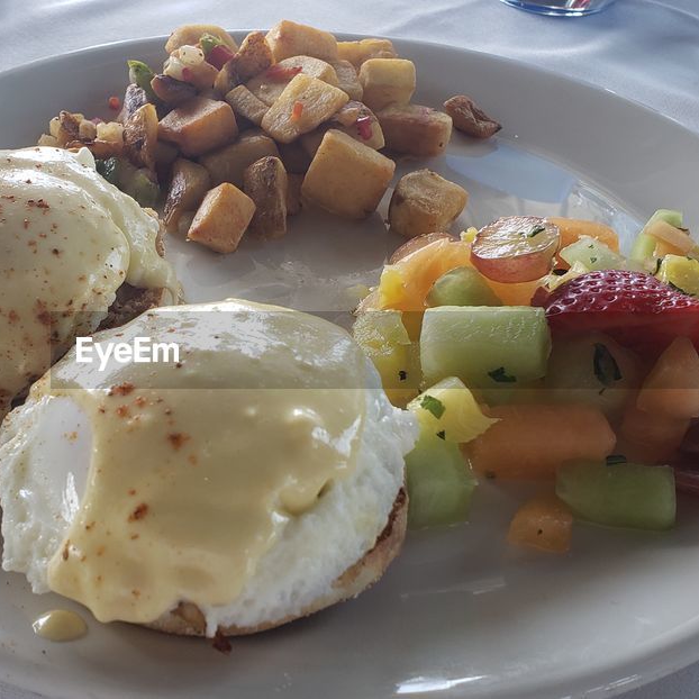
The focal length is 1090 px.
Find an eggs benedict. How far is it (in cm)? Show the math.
Location: (206, 473)
Edge pixels: (2, 502), (414, 442)
Size in pixels = sqrt((414 - 2)^2 + (502 - 442)^2) = 416 px
Real size ≈ 7.6 cm
Distance = focal length * real size / size in pixels = 1090 * 7.6 / 416 = 19.9 cm
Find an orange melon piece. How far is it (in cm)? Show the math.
Location: (538, 441)
Edge pixels: (465, 452), (610, 427)
Size in pixels = sqrt((610 - 465)^2 + (452 - 427)^2) = 147 px
Real size ≈ 3.2 cm
Distance = focal length * real size / size in pixels = 1090 * 3.2 / 147 = 23.7 cm
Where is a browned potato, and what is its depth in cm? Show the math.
Location: (302, 108)
Edge pixels: (265, 129), (339, 88)
Size in pixels = sqrt((339 - 265)^2 + (129 - 88)^2) = 85 px
Real size ≈ 2.6 cm
Distance = focal length * real size / size in pixels = 1090 * 2.6 / 85 = 33.3 cm
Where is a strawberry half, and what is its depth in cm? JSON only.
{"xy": [631, 311], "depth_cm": 23.6}
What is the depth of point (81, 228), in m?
0.25
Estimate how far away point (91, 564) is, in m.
0.19
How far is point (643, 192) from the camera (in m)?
0.33
